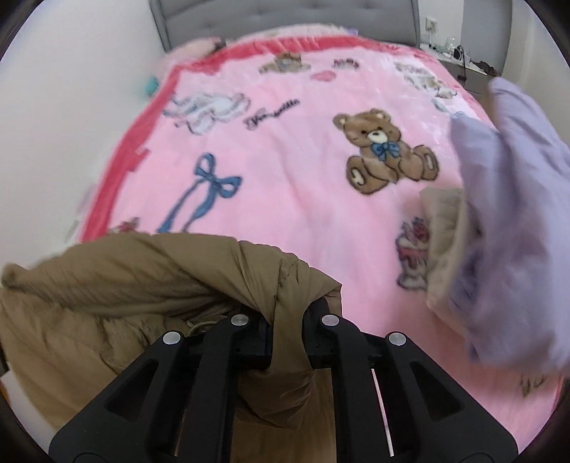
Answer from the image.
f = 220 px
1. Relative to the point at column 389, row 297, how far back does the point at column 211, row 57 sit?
By about 0.506 metres.
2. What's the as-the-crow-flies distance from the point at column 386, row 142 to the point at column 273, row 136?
Somewhere around 0.215 metres.
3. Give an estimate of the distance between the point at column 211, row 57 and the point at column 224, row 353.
That's roughly 1.085 metres.
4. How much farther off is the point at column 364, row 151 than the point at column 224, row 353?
My estimate is 0.279 metres.
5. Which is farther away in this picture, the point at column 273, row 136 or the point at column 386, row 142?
The point at column 273, row 136 lies farther out.
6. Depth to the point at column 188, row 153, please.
Around 0.429 metres.
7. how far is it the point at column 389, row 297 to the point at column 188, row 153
Roughly 0.459 metres.
